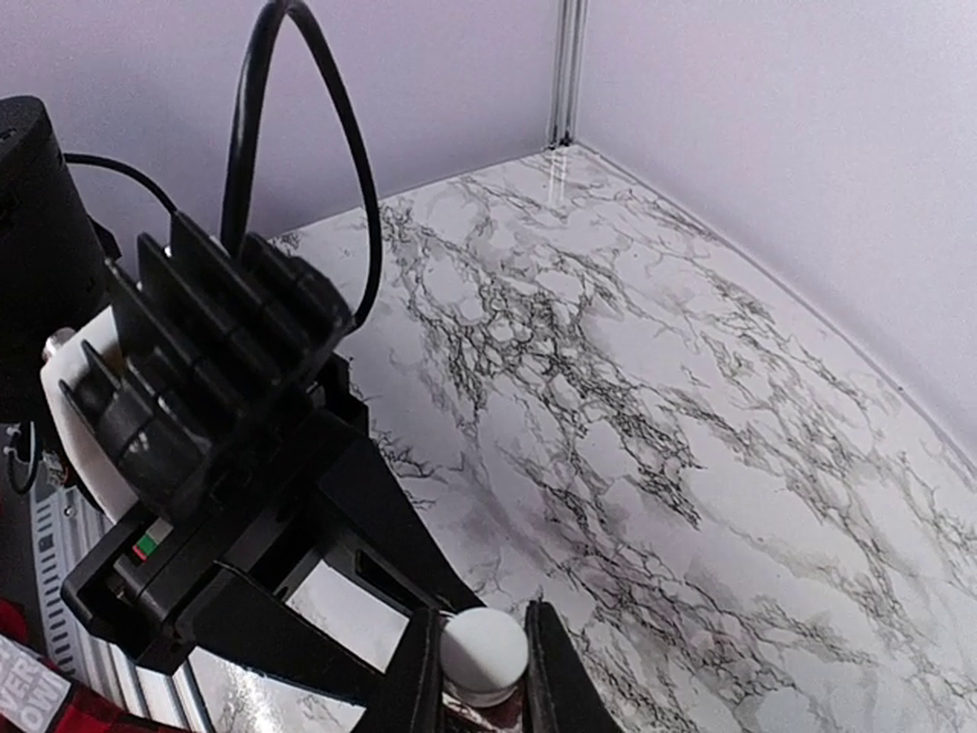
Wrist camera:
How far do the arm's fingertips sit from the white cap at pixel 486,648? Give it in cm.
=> 1.6 centimetres.
